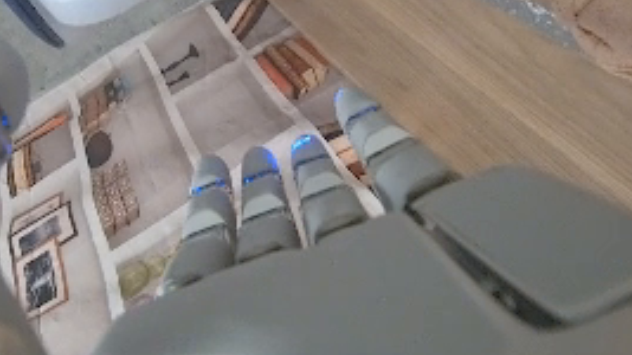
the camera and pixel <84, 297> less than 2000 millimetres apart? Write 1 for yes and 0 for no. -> 1
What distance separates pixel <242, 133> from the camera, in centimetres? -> about 75.1 centimetres
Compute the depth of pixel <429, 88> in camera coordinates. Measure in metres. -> about 0.540 metres
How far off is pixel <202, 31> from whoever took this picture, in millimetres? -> about 964 millimetres
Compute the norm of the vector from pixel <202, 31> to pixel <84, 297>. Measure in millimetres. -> about 510 millimetres
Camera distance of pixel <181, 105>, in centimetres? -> about 83.8 centimetres
